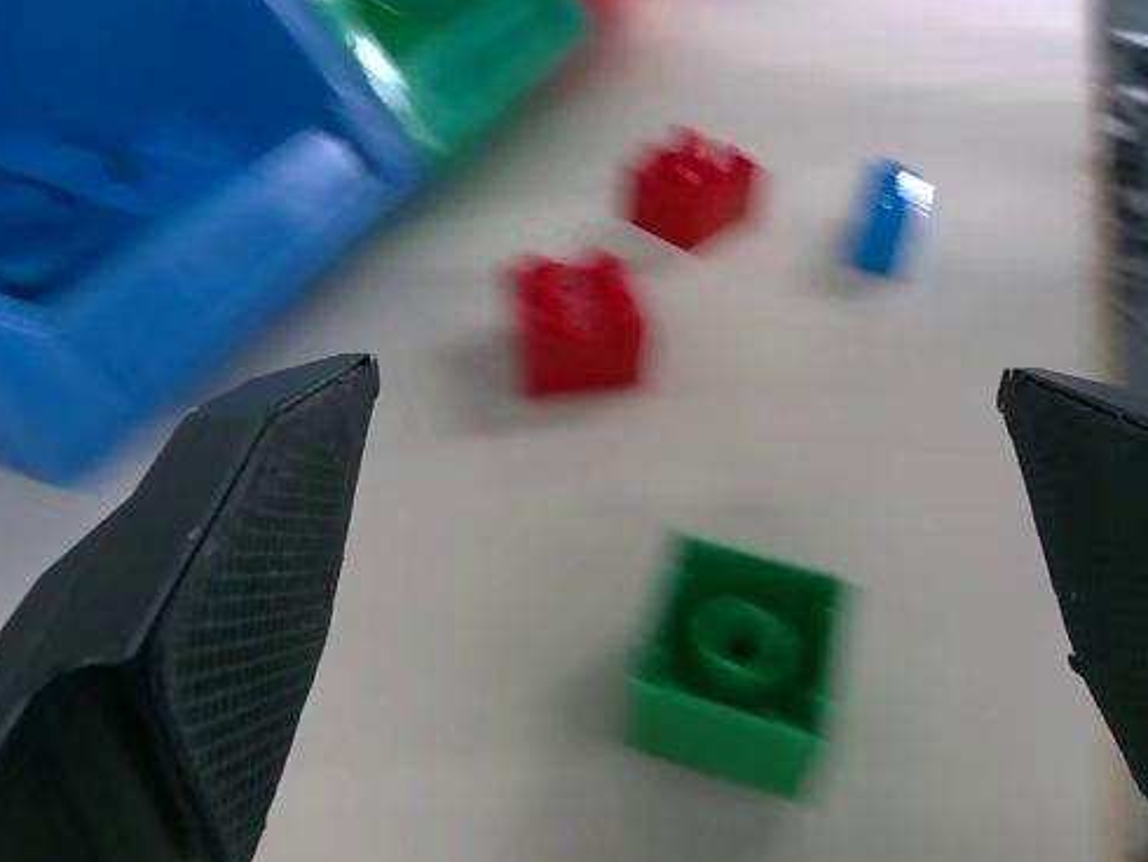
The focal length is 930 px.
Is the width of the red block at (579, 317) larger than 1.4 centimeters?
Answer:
Yep
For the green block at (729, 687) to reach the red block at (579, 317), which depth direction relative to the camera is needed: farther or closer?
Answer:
Farther
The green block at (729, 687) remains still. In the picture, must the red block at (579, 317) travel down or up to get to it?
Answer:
Down
